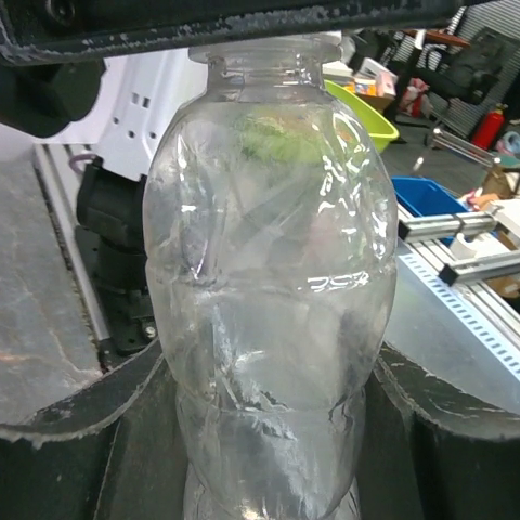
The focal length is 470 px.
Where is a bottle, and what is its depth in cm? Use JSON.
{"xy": [272, 210], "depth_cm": 8.6}
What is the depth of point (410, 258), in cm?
75.3
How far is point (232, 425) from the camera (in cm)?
9.3
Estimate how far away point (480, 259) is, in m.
0.777
